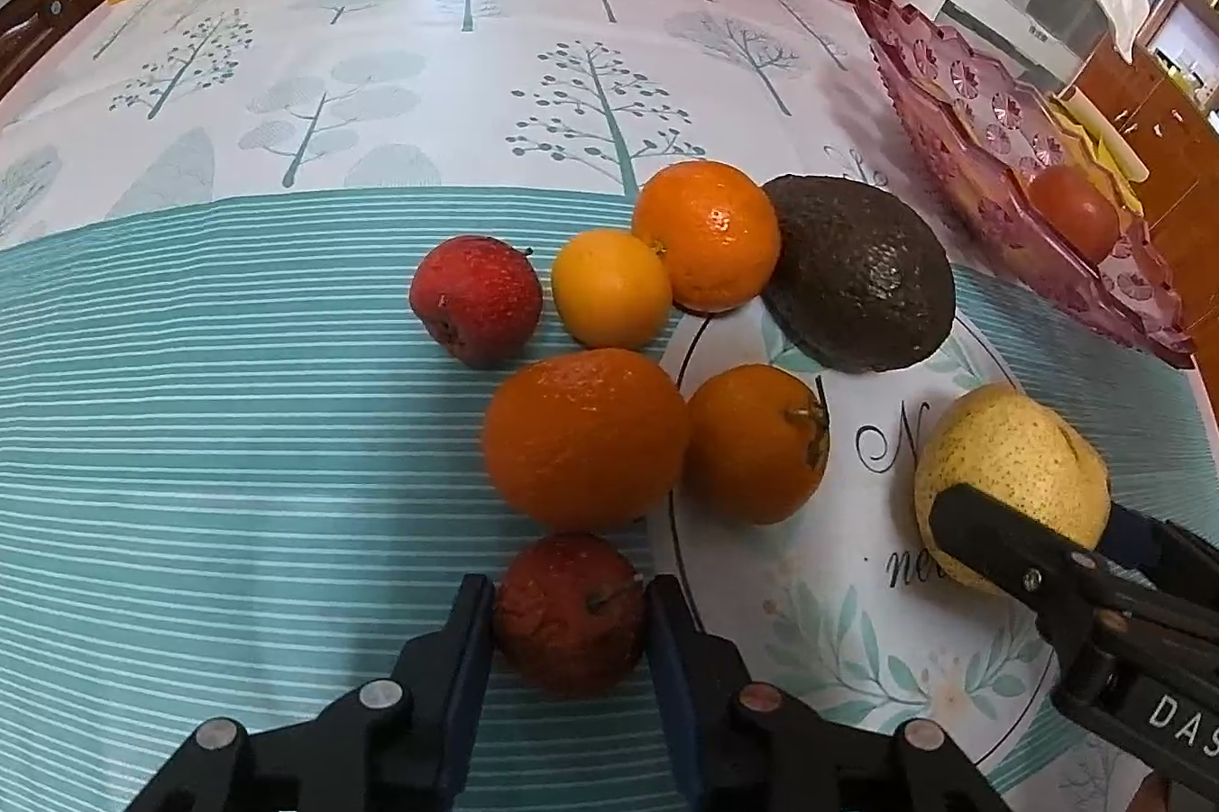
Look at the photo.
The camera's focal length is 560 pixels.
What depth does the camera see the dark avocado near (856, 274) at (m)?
Around 0.131m
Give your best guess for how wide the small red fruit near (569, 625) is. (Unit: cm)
Around 3.0cm
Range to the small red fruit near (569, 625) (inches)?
Around 4.1in
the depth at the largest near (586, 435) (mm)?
Around 106mm
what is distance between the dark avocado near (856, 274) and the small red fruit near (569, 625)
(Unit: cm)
Around 11.7cm
